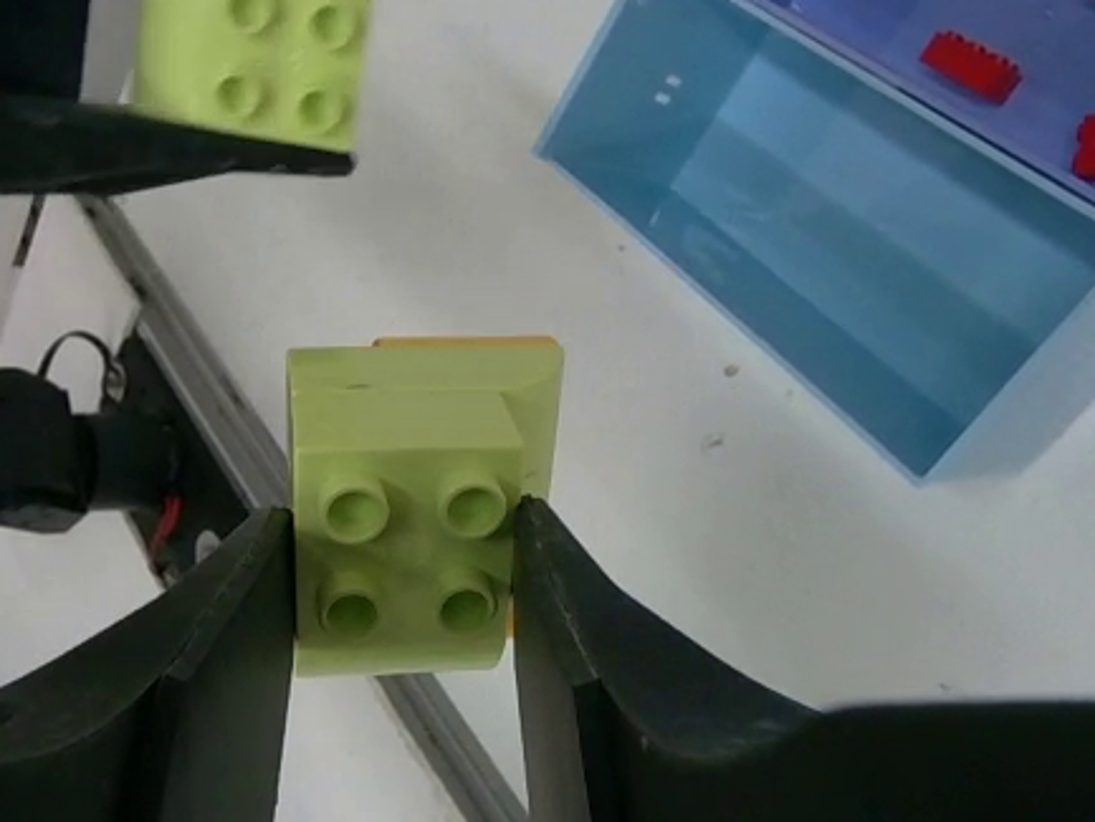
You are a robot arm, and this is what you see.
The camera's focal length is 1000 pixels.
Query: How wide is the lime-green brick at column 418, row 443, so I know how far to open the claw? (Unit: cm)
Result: 3.0 centimetres
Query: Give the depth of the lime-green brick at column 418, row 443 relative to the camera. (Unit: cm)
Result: 13.8 centimetres
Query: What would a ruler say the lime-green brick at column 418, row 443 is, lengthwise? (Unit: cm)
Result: 5.1 centimetres
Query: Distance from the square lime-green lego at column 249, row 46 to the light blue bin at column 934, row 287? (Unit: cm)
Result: 22.5 centimetres
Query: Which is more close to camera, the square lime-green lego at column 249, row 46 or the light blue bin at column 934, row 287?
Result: The square lime-green lego
